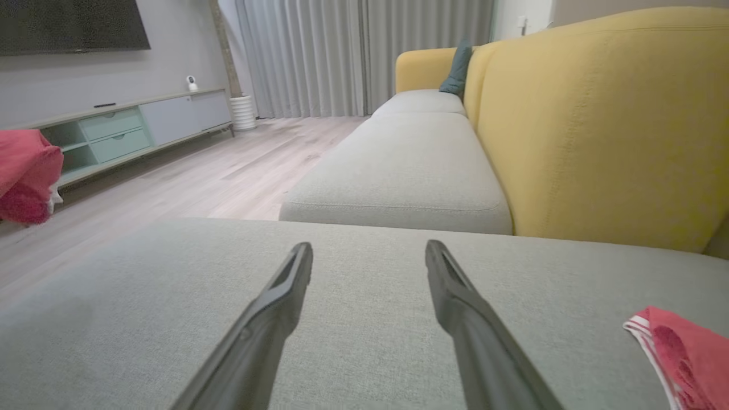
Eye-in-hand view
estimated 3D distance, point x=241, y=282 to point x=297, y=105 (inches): 158
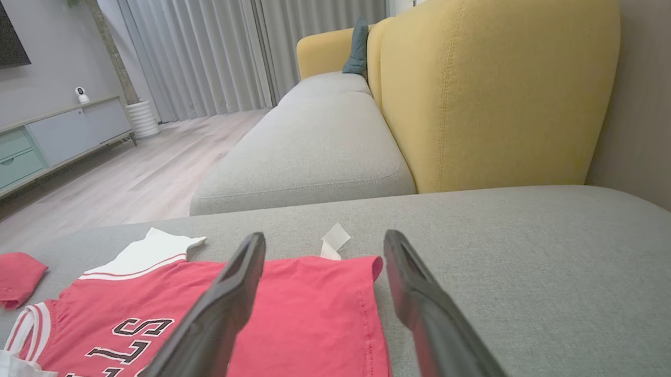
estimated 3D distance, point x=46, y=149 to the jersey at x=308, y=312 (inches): 107
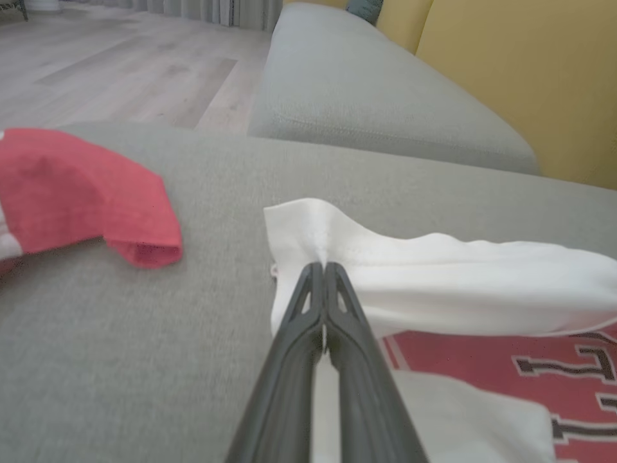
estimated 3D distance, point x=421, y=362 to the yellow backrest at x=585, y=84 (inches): 28
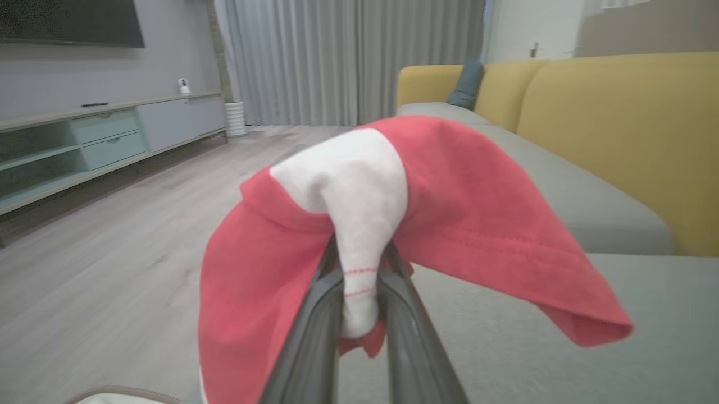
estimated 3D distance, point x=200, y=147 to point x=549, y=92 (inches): 113
